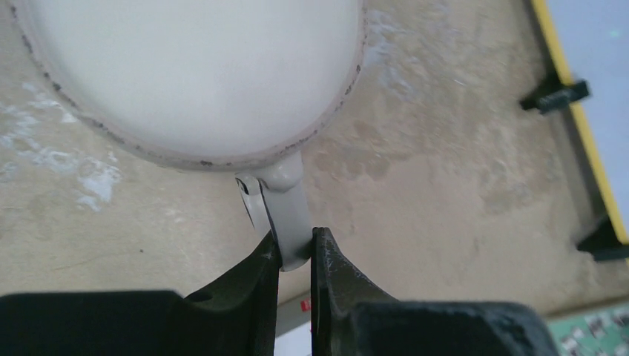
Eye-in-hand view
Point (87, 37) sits 7.8 cm from the camera.
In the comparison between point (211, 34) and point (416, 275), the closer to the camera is point (211, 34).
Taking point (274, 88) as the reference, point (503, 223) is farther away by 18.8 cm.
